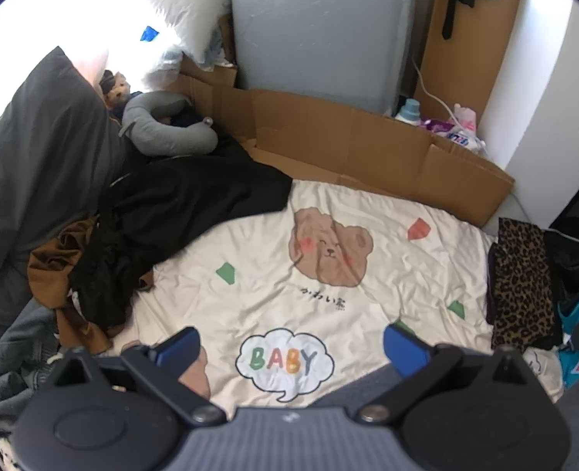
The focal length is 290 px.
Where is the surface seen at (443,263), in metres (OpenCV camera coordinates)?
(0.378, 0.062, 0.630)

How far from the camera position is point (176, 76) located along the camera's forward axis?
2.441ft

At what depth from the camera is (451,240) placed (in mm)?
664

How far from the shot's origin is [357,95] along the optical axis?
688mm

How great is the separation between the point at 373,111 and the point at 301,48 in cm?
25.8

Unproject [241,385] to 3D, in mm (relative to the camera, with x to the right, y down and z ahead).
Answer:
(-92, 278, 480)

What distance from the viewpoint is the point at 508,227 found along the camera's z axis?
1.979 feet

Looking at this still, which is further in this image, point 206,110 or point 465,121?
point 206,110

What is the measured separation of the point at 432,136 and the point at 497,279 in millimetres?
382

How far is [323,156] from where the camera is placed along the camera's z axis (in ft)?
2.738

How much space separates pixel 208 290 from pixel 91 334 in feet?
0.966

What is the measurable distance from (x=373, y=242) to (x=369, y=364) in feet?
0.963

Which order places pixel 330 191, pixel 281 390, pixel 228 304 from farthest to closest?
pixel 330 191, pixel 228 304, pixel 281 390

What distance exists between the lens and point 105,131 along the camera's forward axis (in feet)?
2.024

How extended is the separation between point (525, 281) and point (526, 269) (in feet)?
0.122

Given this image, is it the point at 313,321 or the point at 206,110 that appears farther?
the point at 206,110

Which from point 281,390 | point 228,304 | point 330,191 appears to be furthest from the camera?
point 330,191

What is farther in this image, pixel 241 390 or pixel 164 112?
pixel 164 112

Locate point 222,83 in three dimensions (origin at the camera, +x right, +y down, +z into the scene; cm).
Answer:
(-19.8, -45.5, 75.5)

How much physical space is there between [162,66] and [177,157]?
0.964ft

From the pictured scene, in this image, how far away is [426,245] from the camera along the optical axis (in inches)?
26.13

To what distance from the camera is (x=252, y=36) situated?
2.124 ft

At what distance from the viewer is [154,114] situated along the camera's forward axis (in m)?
0.739
